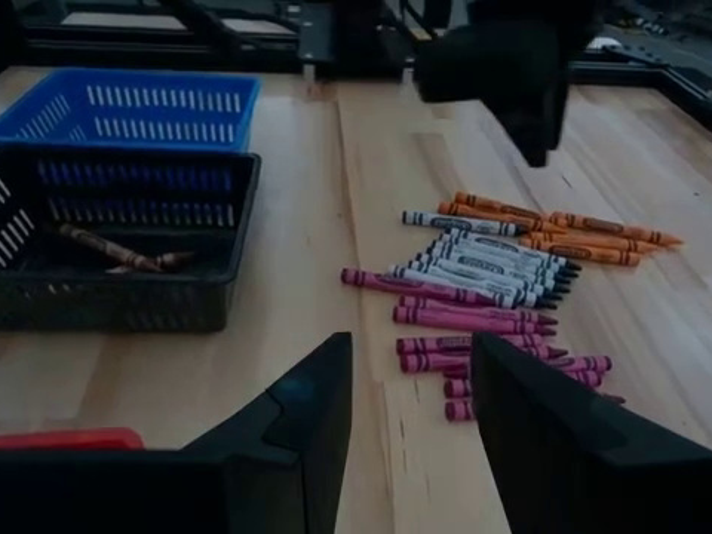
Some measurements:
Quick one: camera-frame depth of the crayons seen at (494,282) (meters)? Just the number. 0.290
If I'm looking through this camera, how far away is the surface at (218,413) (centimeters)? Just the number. 22.2
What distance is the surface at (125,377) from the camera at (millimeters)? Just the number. 234
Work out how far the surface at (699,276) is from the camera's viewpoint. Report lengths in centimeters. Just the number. 31.9
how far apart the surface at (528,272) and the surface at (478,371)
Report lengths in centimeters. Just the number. 21.9
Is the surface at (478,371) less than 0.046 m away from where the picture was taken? no
